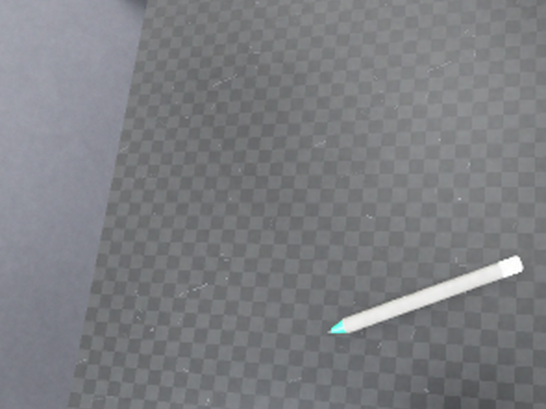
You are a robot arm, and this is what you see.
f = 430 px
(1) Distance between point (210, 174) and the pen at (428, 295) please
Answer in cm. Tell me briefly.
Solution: Somewhere around 17.2 centimeters.
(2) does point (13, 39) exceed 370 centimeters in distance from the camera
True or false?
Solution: False
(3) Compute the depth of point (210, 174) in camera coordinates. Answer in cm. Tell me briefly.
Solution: 32.0 centimeters.
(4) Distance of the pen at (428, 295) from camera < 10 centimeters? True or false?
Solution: False
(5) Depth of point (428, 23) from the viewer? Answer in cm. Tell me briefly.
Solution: Close to 28.9 centimeters.
